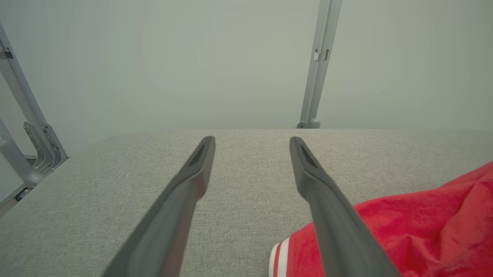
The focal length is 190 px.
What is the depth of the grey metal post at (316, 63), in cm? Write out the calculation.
Real span: about 6.8 cm
Edges: (309, 62), (328, 65)
Apparent span = sqrt((328 - 309)^2 + (65 - 62)^2) = 19 px
Distance = focal length * real span / apparent span = 190 * 6.8 / 19 = 68.0 cm
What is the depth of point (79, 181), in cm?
27.2
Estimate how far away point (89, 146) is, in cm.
37.1
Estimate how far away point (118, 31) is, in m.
0.550
